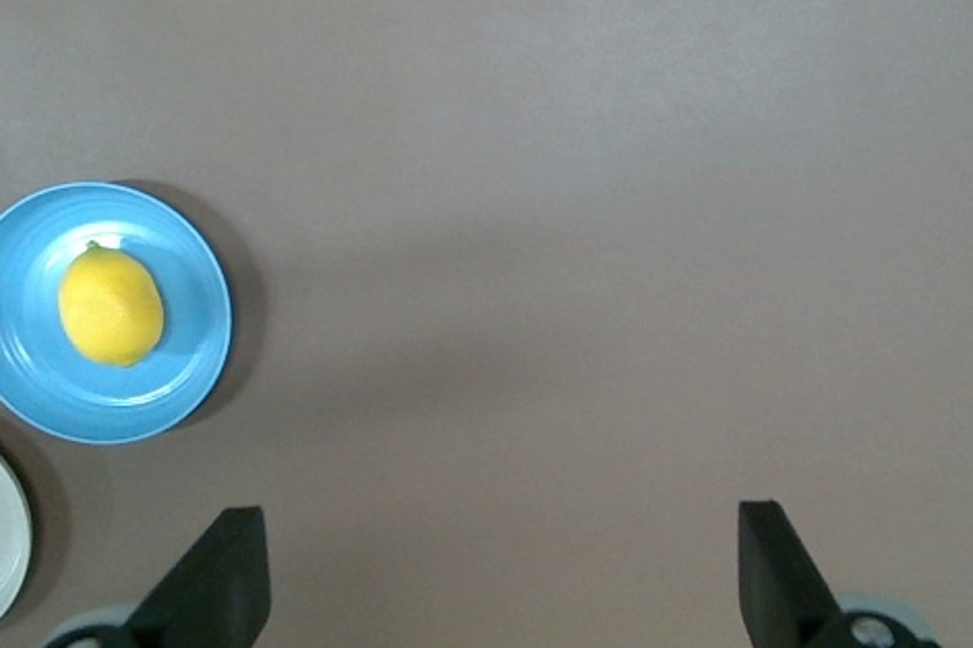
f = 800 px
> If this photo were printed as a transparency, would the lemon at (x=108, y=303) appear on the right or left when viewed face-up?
left
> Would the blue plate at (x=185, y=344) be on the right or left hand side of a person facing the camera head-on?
right
